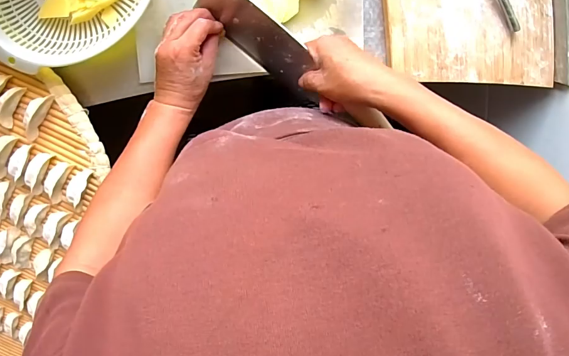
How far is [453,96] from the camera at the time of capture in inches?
32.95

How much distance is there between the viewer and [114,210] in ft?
1.129

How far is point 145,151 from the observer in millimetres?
390

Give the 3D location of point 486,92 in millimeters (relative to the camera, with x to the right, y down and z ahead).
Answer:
(466, -216, 797)

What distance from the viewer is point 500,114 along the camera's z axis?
2.542 feet

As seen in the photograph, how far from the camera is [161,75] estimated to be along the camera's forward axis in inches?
16.03

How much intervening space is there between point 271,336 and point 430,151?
5.66 inches

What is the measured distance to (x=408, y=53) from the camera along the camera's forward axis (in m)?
0.504

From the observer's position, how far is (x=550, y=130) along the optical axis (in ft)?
2.064

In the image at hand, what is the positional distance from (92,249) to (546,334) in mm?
345

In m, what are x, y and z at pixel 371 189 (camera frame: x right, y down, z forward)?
(0.047, 0.005, 0.206)

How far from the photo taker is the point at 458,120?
327mm

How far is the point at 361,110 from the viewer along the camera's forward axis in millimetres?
430

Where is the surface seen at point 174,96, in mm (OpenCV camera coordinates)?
(-119, -94, 412)

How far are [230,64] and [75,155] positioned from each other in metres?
0.224
